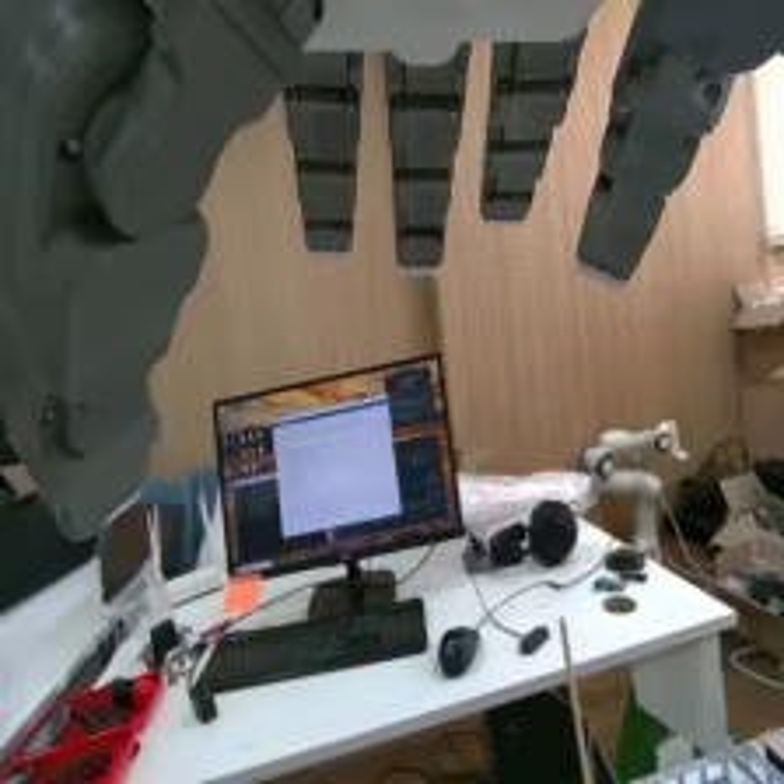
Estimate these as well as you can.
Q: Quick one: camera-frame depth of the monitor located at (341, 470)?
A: 1073 mm
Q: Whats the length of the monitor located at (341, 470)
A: 516 mm
